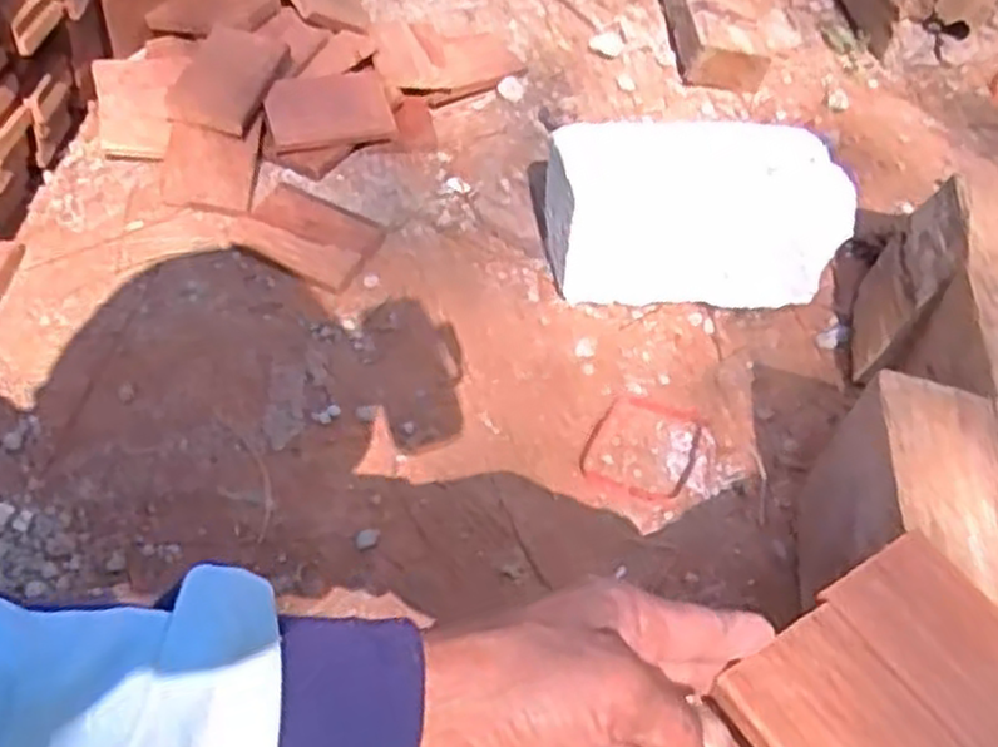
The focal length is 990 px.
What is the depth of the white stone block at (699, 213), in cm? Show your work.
Edge pixels: (543, 211), (855, 217)
Physical size ~ 22.5 cm
Apparent size = sqrt((855 - 543)**2 + (217 - 211)**2) = 312 px
Distance = focal length * physical size / apparent size = 990 * 22.5 / 312 = 71.4 cm
